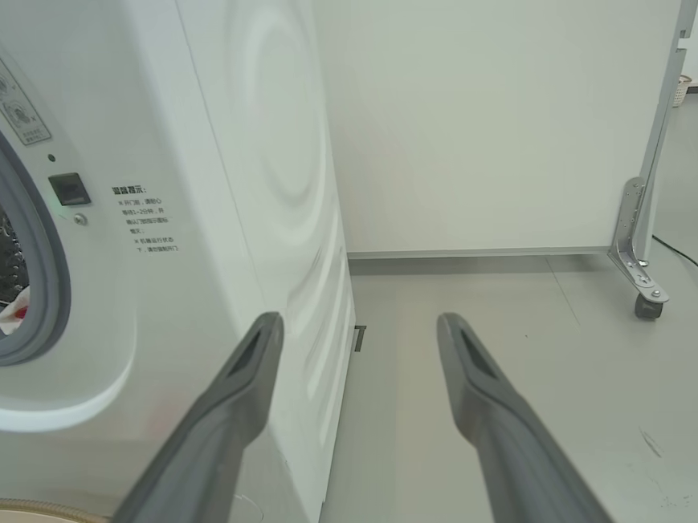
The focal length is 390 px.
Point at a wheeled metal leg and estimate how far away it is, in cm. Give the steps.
Location: (653, 295)
Edges: (623, 197), (647, 318)
Apparent span = √((647 - 623)² + (318 - 197)²) = 123 px
Real span ≈ 24.2 cm
Distance from the camera = focal length · real span / apparent span = 390 · 24.2 / 123 = 76.7 cm
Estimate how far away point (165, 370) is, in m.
0.31
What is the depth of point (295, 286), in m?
0.41
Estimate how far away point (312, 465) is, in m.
0.45
